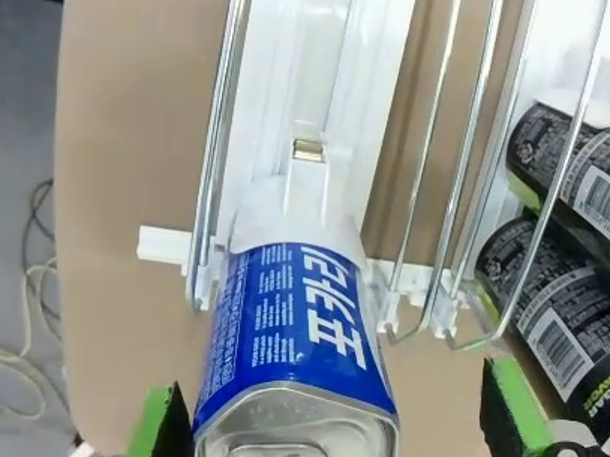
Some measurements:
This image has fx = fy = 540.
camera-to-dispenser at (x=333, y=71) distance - 8.6 inches
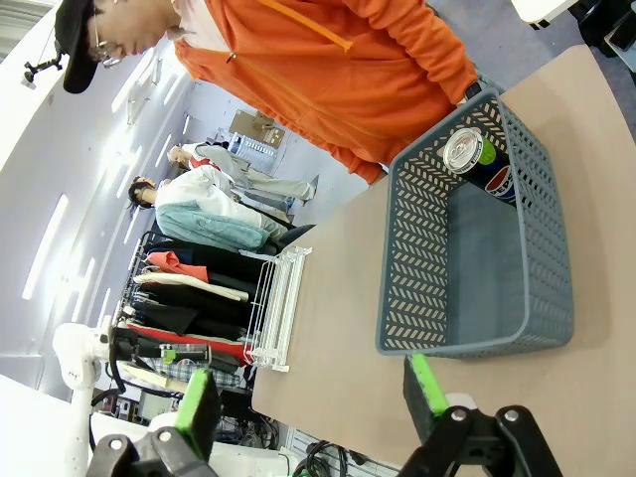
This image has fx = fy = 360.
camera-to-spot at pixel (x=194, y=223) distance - 63.3 inches
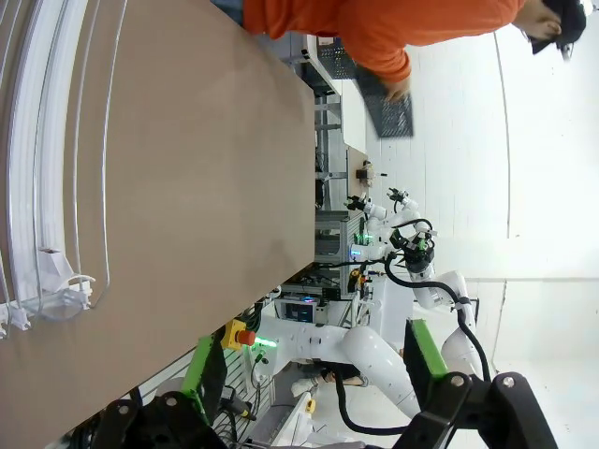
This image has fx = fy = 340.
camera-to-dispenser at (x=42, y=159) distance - 9.9 inches
